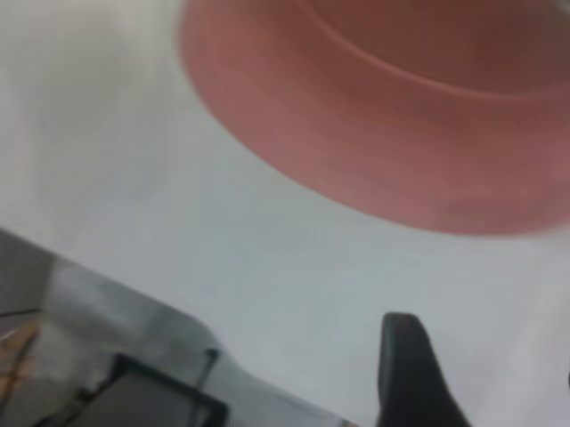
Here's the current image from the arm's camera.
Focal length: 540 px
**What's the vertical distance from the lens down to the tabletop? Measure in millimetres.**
About 363 millimeters.

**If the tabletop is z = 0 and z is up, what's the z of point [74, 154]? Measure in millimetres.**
About 0 millimeters.

